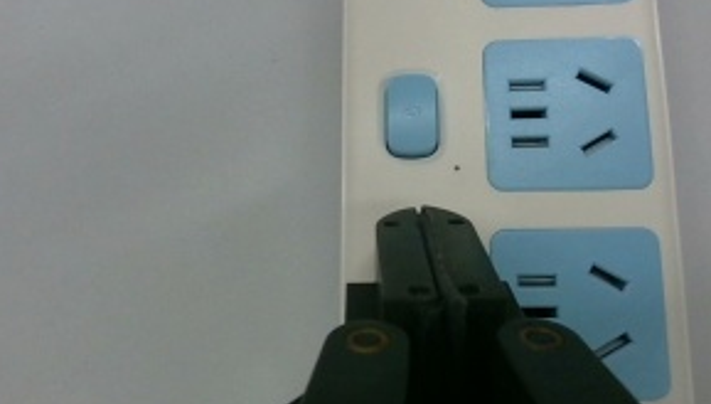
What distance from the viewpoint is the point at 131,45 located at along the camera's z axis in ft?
0.535

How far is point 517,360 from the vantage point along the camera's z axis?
0.066 metres

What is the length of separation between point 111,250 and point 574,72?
12.8 cm

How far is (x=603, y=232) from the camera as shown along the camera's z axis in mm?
108

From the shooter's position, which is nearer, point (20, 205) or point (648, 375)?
point (648, 375)

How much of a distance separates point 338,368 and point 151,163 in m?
0.110

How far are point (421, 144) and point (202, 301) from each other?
0.244 ft

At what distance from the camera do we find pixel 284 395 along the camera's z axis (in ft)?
0.453

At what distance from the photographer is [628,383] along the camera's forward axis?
0.102m

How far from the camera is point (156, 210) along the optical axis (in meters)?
0.152

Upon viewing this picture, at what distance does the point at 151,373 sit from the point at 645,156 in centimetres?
13.2

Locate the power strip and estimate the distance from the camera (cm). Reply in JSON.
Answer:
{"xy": [520, 107], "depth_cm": 11.5}

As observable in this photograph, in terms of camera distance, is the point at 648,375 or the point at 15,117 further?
the point at 15,117

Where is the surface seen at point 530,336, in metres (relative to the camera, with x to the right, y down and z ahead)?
(0.024, 0.018, 0.071)

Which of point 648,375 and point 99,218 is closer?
point 648,375

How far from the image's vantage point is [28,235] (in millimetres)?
155

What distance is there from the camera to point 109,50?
0.164 metres

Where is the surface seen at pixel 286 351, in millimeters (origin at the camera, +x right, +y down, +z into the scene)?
(-18, 39, 140)
